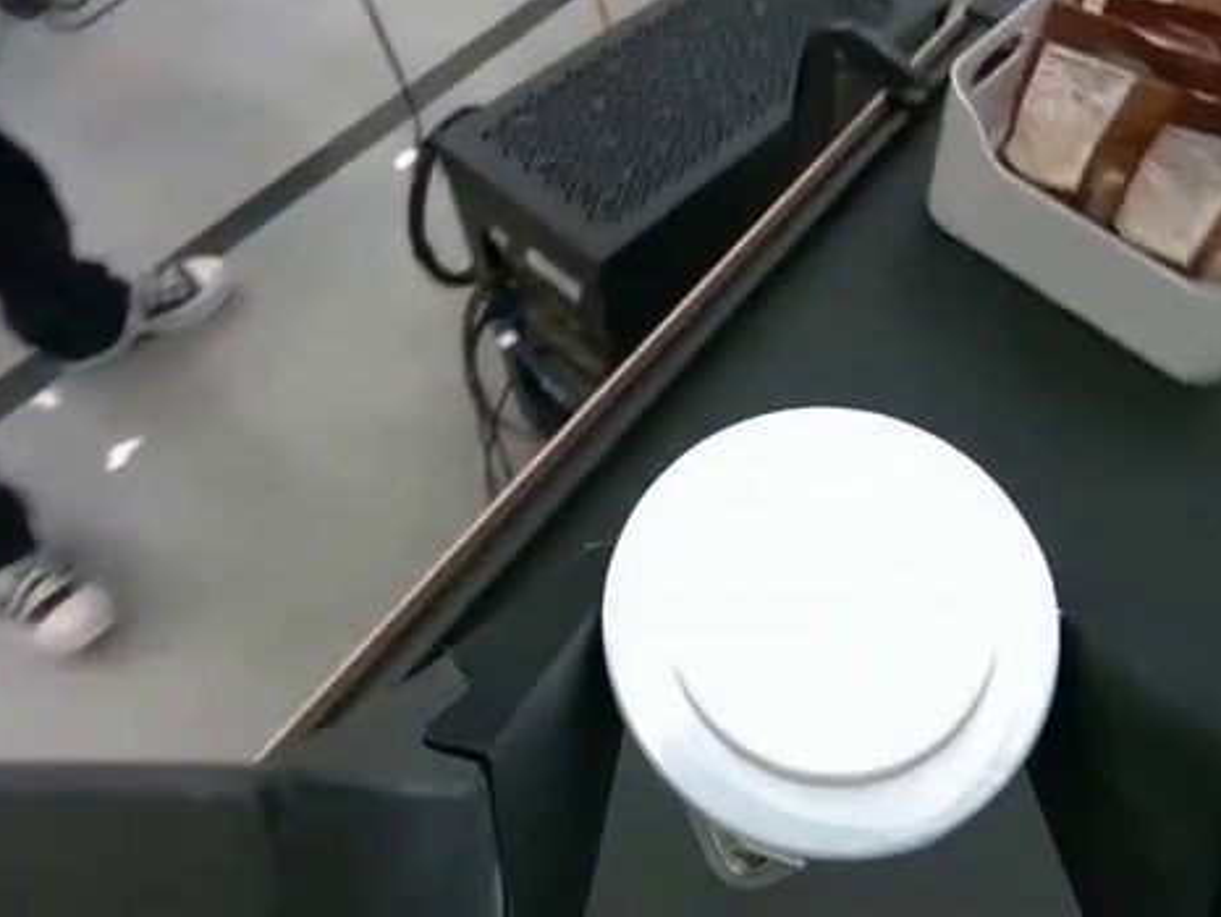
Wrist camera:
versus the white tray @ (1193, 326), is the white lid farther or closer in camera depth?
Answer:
closer
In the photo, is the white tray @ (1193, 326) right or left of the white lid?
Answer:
right
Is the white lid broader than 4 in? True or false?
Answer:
false
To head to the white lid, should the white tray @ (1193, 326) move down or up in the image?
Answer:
down
